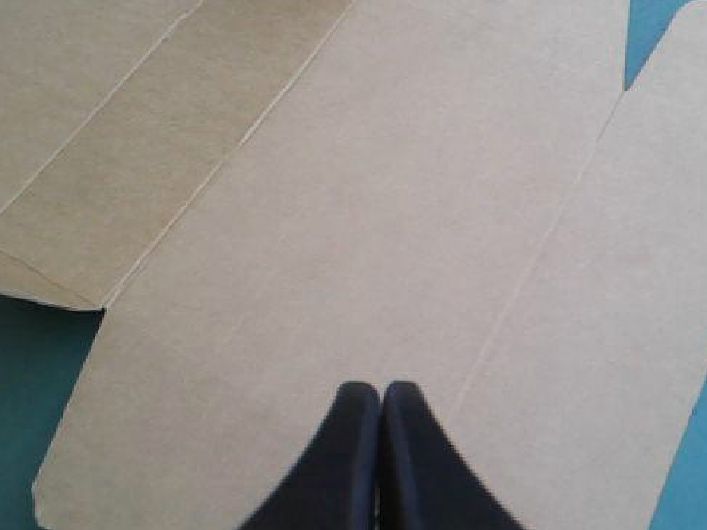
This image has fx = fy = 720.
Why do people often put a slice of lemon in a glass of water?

They add it to give the water a fresh, slightly sour taste.

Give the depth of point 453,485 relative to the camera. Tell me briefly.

I'd estimate 87mm.

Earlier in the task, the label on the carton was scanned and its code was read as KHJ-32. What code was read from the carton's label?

The code read from the carton's label was KHJ-32.

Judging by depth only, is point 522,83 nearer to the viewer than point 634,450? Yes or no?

No

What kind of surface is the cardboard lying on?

A plain blue-green surface

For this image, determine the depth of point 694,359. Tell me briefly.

About 365mm.

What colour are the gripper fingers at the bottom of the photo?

Black or very dark grey

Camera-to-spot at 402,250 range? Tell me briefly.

Its depth is about 401mm.

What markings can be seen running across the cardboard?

It has long, straight fold creases running diagonally across it.

